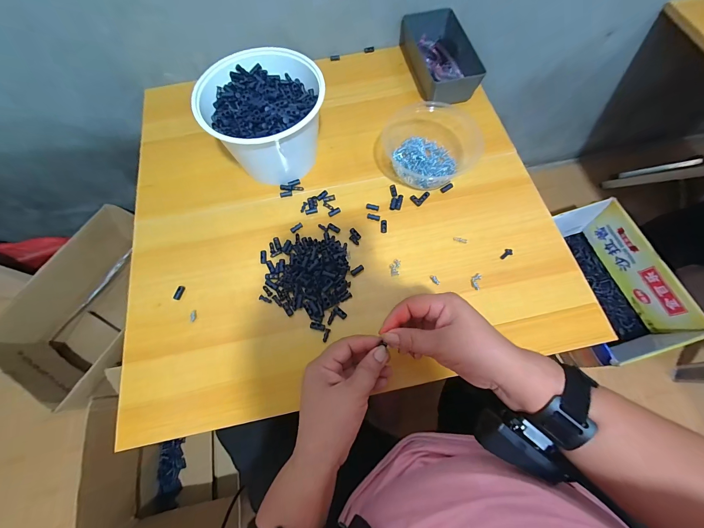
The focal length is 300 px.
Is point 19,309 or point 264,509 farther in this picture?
point 19,309

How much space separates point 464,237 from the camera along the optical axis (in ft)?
1.38

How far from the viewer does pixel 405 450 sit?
351 mm

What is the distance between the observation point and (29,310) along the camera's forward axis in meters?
0.71

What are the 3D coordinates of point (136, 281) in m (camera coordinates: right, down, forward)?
(-0.291, 0.023, 0.405)

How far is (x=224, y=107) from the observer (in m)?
0.41

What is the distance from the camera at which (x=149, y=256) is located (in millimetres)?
419

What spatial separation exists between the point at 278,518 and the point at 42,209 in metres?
0.96

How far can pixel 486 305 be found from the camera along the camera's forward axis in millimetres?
379

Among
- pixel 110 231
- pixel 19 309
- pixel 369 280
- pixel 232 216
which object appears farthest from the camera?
pixel 110 231

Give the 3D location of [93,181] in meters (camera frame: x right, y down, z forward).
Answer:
(-0.621, -0.198, 0.720)

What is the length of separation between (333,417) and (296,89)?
16.74 inches

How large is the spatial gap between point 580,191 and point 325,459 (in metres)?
1.17

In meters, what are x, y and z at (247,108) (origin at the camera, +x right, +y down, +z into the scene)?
(-0.141, -0.210, 0.404)

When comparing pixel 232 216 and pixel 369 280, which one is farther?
pixel 232 216

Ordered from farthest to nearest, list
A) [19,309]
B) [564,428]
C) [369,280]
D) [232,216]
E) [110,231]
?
[110,231], [19,309], [232,216], [369,280], [564,428]

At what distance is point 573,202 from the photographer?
1013 mm

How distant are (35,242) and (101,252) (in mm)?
169

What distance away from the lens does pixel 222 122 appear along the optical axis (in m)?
0.40

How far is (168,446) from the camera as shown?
0.74m

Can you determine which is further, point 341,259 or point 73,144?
point 73,144

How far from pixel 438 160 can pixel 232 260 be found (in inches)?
13.22

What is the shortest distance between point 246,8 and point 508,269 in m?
0.59
